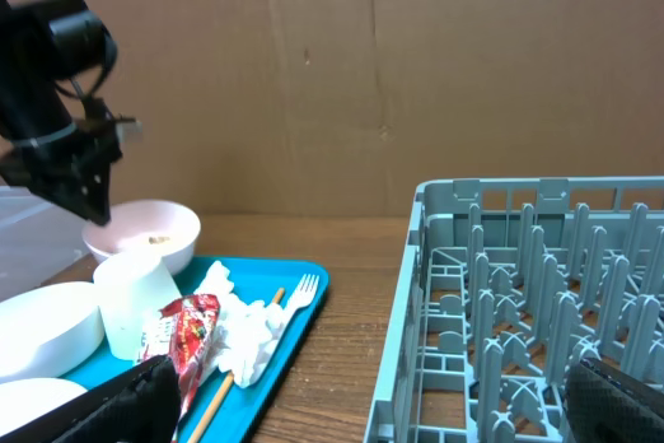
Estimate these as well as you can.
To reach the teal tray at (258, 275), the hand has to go left.
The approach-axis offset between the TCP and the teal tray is 36.1 cm.
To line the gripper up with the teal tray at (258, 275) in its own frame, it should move 14.2 cm to the left and 19.1 cm down.
